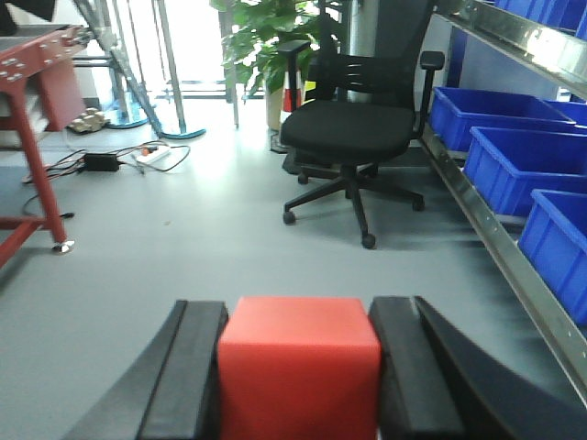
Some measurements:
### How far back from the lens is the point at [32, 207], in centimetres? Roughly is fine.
~213 cm.

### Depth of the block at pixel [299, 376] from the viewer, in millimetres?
~88 mm.

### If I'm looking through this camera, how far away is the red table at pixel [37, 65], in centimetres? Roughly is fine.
~160 cm.

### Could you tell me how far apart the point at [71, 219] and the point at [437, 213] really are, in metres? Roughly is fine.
~1.62 m.

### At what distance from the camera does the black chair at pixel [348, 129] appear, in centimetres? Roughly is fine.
~173 cm.

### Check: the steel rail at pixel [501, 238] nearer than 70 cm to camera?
Nope.

